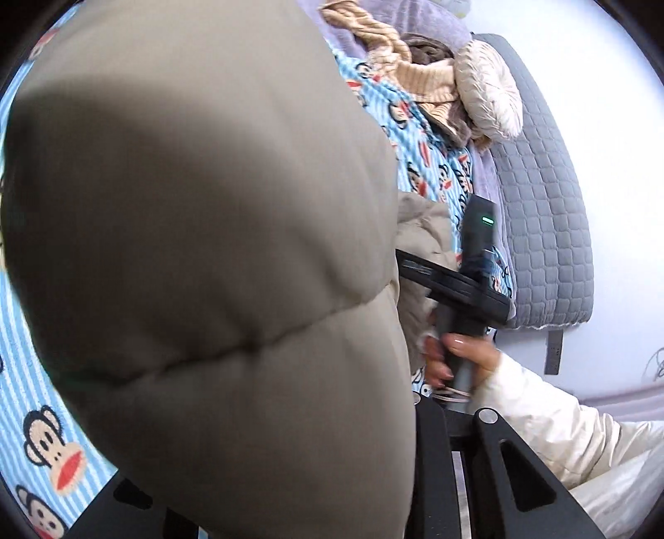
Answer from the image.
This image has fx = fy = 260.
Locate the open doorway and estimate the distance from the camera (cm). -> This photo doesn't show any open doorway.
Do you have the cream cushion in sight? Answer yes or no. -> Yes.
Locate the grey quilted headboard with one point. -> <548, 216>
